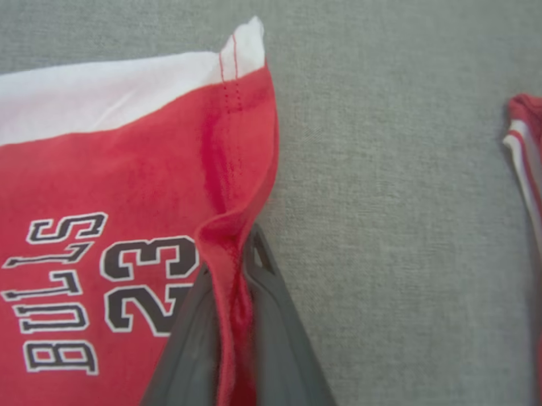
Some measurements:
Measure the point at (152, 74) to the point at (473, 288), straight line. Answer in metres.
Approximately 0.169 m.
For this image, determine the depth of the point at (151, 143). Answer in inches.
4.4 in from the camera.
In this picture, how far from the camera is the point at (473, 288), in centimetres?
12.0 cm, roughly.
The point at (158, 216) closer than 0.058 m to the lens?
No.
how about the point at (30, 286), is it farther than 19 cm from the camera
No.
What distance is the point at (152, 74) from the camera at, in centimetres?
Somewhere near 12.6 cm.
